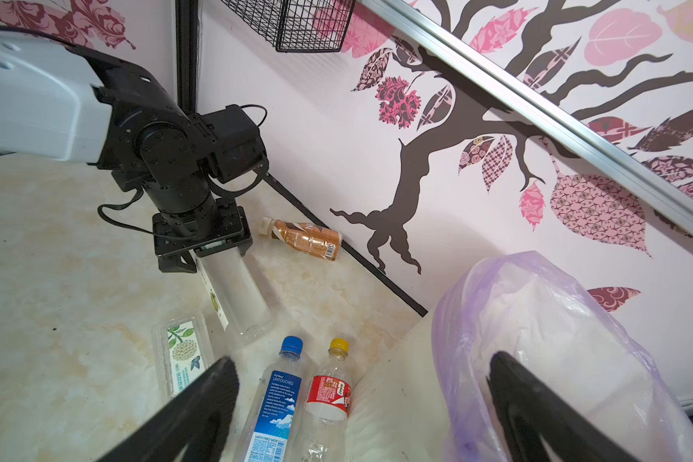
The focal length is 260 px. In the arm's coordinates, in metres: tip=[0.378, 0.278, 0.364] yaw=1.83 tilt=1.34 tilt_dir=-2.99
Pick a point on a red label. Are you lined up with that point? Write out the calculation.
Red label: at (330, 389)
Spot straight below the gripper: below the picture
Error right in the picture ≈ 0.085 m
Error up in the picture ≈ 0.087 m
Picture right, in the arm's axes = (cos(yaw), sin(yaw)) = (cos(1.83), sin(1.83)) = (-0.256, 0.967)
Picture up, in the arm's axes = (-sin(yaw), cos(yaw)) = (-0.967, -0.256)
Move = error right × picture right + error up × picture up = 0.085 × (-0.256, 0.967) + 0.087 × (-0.967, -0.256) = (-0.106, 0.060) m
Goal = tip + move = (0.378, 0.278) + (-0.106, 0.060) = (0.272, 0.338) m
Distance to move = √((-0.106)² + 0.060²) = 0.122 m
Lined up (within 0.02 m)? 0.122 ≥ 0.02, so no
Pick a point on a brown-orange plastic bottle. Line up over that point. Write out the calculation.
Brown-orange plastic bottle: at (317, 240)
Spot straight below the gripper: below the picture
Error right in the picture ≈ 0.035 m
Error up in the picture ≈ 0.326 m
Picture right, in the arm's axes = (cos(yaw), sin(yaw)) = (cos(1.83), sin(1.83)) = (-0.256, 0.967)
Picture up, in the arm's axes = (-sin(yaw), cos(yaw)) = (-0.967, -0.256)
Move = error right × picture right + error up × picture up = 0.035 × (-0.256, 0.967) + 0.326 × (-0.967, -0.256) = (-0.324, -0.050) m
Goal = tip + move = (0.378, 0.278) + (-0.324, -0.050) = (0.054, 0.228) m
Distance to move = √((-0.324)² + (-0.050)²) = 0.328 m
Lined up already (within 0.02 m)? 0.328 ≥ 0.02, so no
